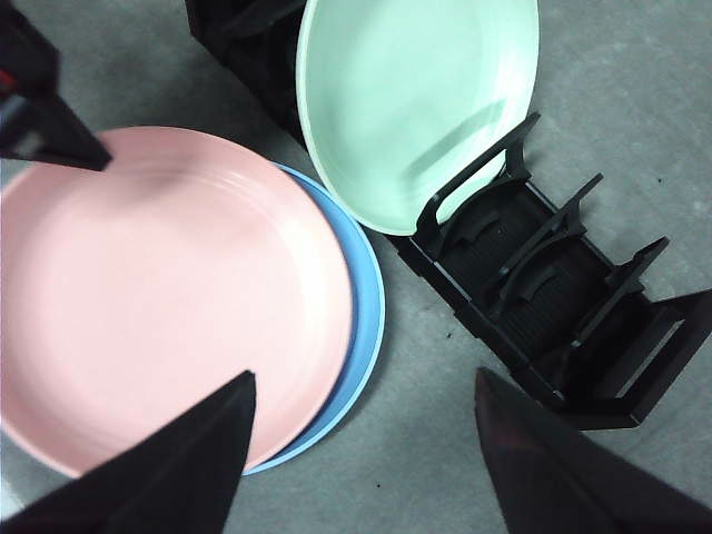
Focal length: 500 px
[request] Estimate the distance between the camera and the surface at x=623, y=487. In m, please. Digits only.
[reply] 0.072
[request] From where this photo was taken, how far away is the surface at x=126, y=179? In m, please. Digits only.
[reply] 0.309
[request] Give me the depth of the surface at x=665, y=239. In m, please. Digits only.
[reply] 0.320
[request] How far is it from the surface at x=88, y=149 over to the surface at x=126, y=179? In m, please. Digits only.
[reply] 0.069
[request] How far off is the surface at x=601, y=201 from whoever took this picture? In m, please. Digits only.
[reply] 0.410
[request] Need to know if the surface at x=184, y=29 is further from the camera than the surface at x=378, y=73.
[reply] Yes
